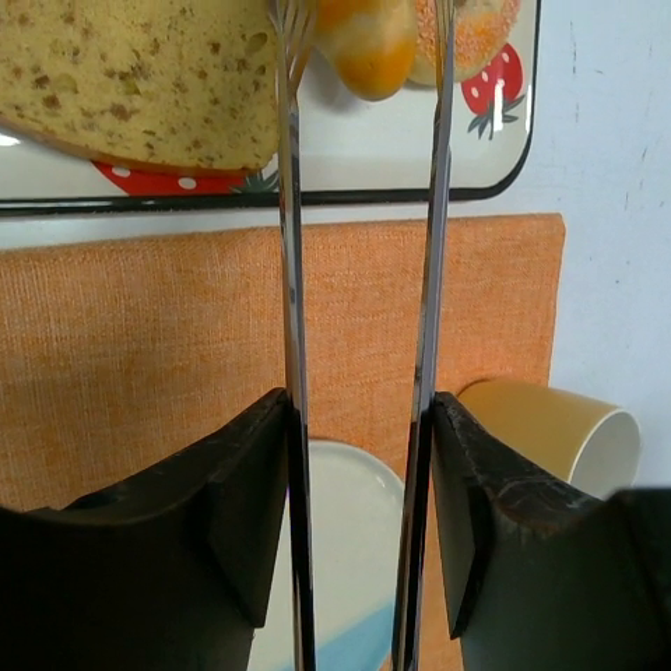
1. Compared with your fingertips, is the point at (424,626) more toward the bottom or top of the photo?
The point at (424,626) is nearer the bottom of the photo than the fingertips.
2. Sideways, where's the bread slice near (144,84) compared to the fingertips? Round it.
3 in left.
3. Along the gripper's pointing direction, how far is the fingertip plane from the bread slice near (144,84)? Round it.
Close to 4 in.
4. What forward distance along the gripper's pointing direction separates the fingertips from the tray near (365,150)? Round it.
Still 7 in.
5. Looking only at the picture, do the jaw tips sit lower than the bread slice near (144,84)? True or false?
True.
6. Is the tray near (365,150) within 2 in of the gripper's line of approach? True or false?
True.
